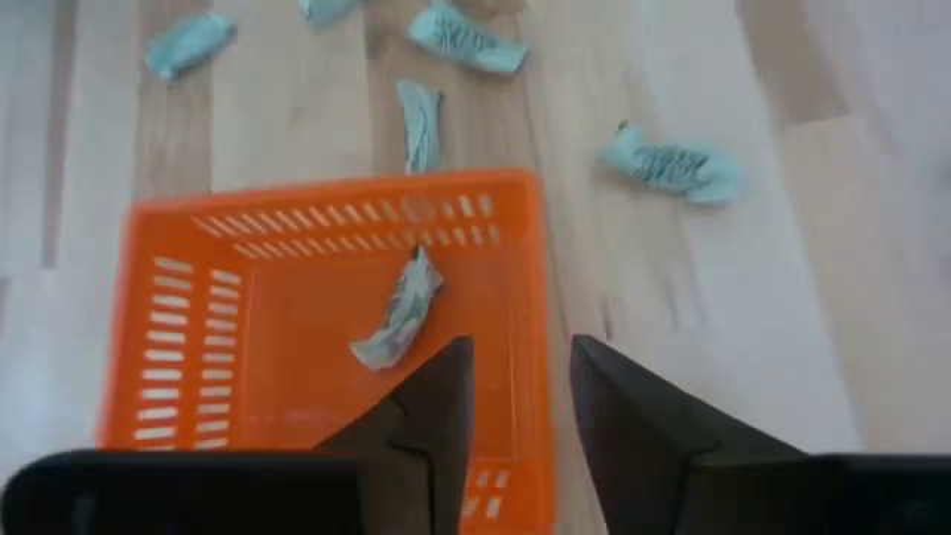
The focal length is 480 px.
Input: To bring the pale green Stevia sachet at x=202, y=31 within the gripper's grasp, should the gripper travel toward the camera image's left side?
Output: Yes.
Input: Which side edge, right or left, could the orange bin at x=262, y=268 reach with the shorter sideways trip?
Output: Left.
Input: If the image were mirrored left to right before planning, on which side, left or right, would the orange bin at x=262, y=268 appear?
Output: Right.
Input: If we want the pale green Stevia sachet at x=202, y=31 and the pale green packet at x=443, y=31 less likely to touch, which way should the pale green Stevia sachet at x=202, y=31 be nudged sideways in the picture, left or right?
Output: Left.
